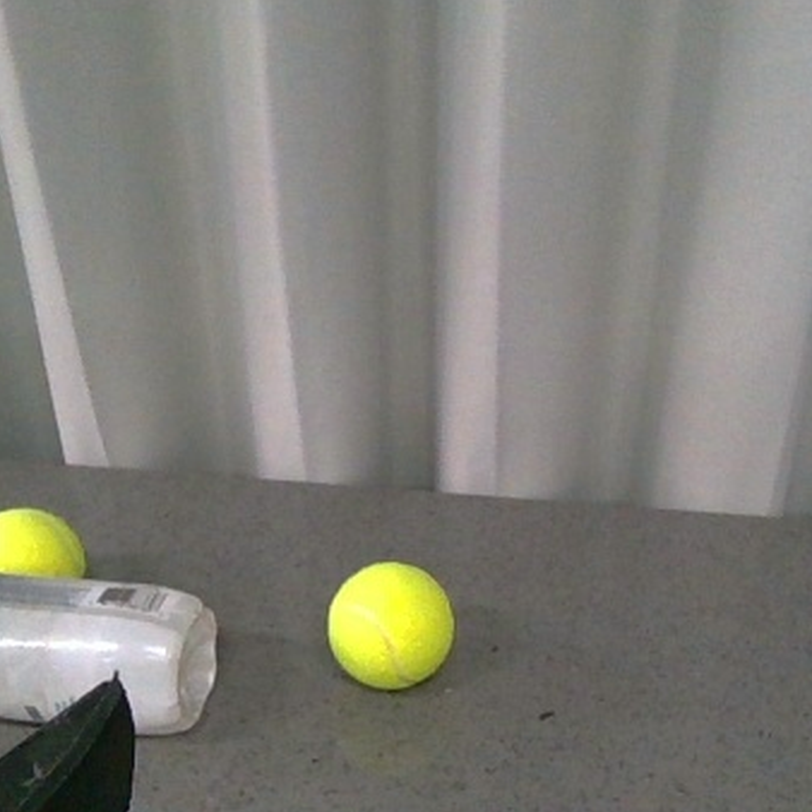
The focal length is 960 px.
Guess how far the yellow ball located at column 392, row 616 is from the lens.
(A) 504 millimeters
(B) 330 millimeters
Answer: A
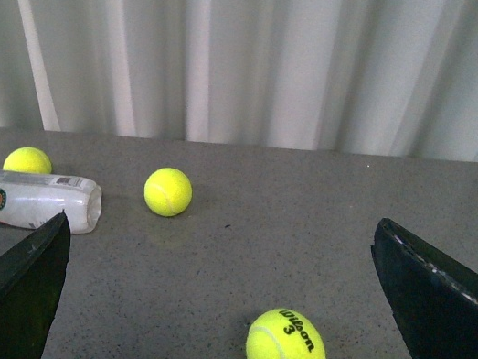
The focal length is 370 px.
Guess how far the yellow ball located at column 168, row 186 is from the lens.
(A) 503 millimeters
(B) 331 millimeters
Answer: A
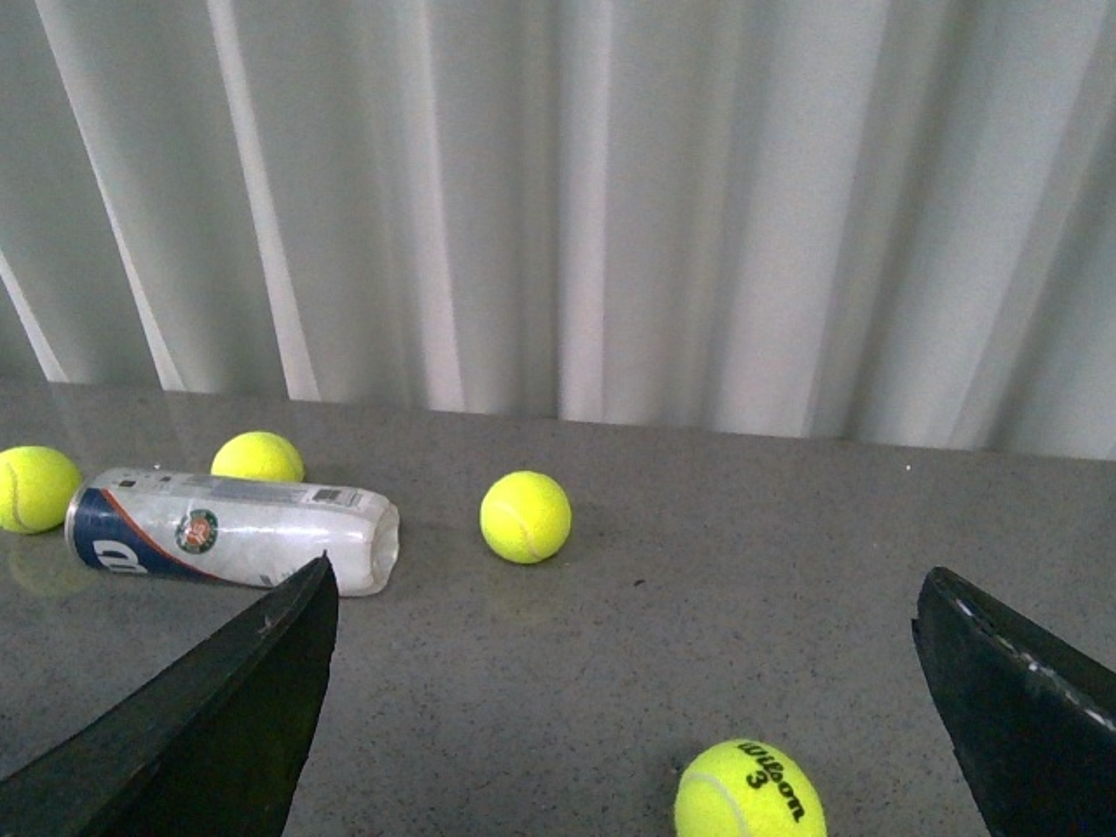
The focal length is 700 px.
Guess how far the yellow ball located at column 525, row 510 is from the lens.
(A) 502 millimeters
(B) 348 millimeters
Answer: A
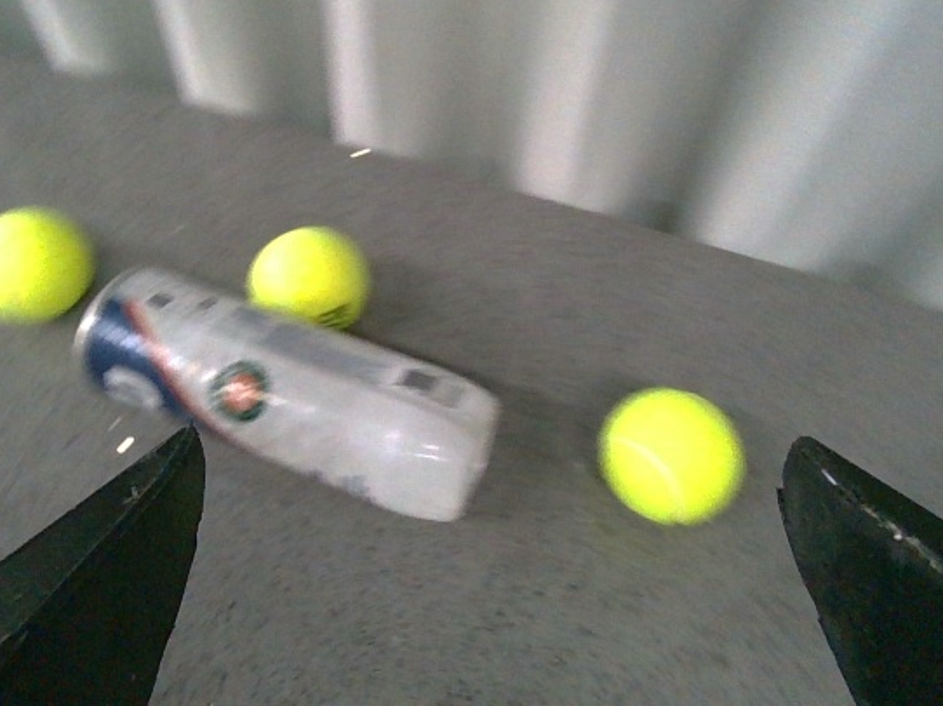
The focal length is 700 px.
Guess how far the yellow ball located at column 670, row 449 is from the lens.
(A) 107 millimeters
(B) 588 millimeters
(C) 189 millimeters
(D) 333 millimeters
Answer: D
